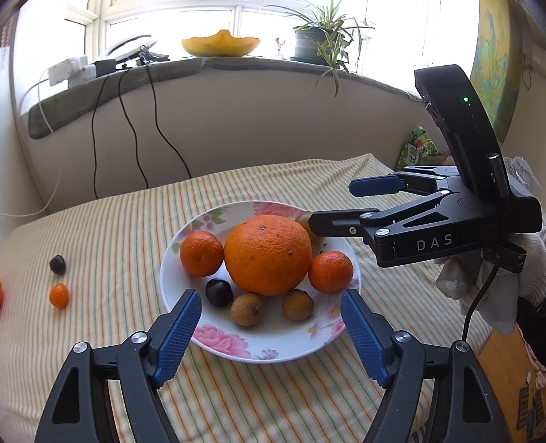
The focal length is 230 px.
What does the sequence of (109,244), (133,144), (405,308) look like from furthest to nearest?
(133,144) → (109,244) → (405,308)

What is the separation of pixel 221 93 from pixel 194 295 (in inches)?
17.09

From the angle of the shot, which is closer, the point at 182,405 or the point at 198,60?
the point at 182,405

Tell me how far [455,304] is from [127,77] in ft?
2.089

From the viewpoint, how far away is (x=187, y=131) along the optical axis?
1.410 ft

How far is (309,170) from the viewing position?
1.266ft

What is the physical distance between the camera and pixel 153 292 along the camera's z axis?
0.189 metres

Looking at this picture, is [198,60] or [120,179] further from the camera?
[120,179]

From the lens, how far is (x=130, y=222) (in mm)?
256

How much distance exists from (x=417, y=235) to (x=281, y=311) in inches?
5.06

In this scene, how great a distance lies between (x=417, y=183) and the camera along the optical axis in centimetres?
16.6

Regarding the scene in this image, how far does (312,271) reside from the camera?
6.90 inches

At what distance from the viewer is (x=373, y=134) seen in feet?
2.115

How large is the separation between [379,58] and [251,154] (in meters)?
1.334

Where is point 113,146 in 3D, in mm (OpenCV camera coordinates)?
(-323, -157, 357)

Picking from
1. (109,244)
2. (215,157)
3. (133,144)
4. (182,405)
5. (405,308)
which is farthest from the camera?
(215,157)

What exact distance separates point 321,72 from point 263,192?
373mm

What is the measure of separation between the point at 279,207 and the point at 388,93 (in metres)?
0.609

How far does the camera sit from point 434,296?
20.7 cm

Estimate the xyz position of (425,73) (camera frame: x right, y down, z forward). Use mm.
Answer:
(83, -82, 82)

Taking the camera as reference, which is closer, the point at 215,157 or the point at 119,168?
the point at 119,168

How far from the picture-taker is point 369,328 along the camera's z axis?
77mm

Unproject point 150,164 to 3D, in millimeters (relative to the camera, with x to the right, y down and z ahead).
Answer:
(-265, -127, 426)
